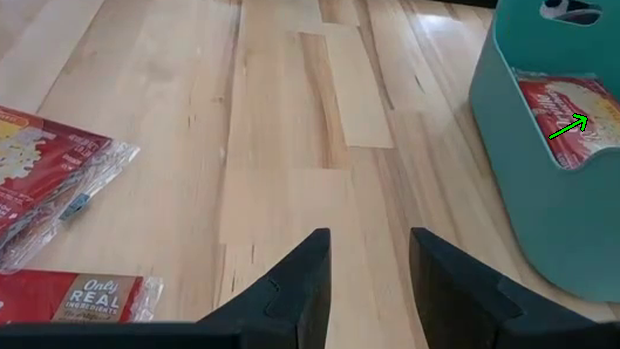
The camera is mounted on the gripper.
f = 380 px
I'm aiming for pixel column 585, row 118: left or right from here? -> right
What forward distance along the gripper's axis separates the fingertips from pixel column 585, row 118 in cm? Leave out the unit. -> 21.1
